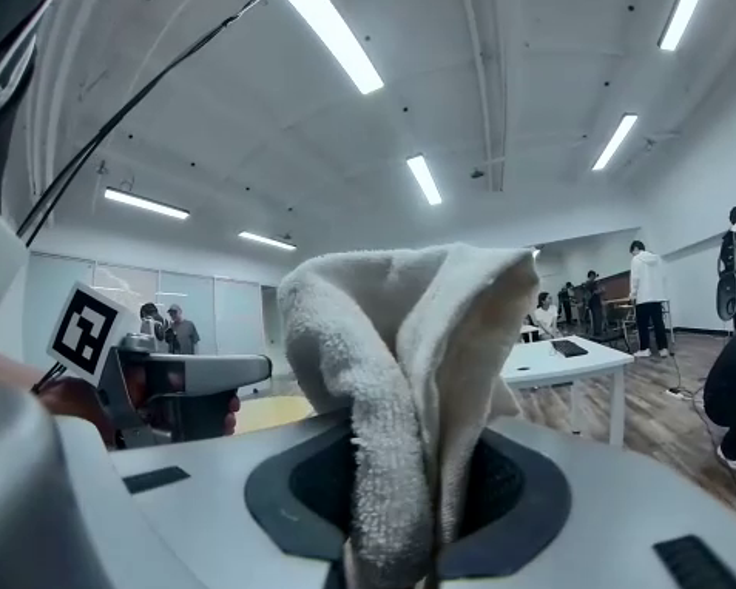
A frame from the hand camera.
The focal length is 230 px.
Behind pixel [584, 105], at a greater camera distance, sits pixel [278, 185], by 2.17 metres.
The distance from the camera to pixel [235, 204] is 4.08 metres.
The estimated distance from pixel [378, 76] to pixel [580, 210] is 4.29 metres.
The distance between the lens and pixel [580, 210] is 3.11 metres.
